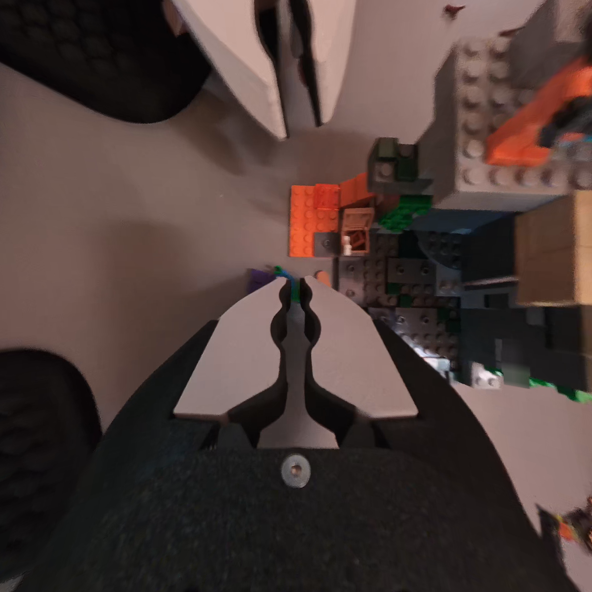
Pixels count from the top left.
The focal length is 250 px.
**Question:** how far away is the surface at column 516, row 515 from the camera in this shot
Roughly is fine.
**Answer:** approximately 5 cm

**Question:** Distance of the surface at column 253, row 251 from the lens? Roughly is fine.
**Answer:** approximately 17 cm

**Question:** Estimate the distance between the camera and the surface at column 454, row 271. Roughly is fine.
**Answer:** approximately 16 cm

